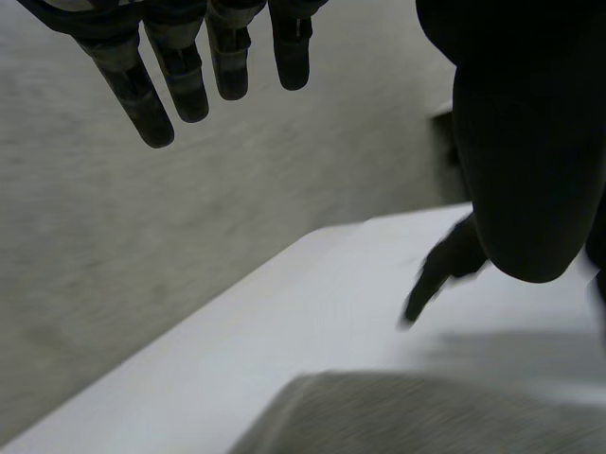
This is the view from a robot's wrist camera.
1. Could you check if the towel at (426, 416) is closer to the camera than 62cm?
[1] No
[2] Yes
2
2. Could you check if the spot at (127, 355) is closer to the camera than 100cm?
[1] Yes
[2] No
1
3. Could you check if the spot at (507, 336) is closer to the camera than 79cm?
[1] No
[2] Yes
2
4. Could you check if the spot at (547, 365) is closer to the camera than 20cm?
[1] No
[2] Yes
1
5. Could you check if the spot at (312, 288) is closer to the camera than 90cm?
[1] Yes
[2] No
1
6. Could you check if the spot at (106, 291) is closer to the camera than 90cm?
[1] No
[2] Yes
2
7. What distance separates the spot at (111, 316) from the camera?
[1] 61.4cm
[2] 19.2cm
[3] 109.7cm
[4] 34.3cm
1
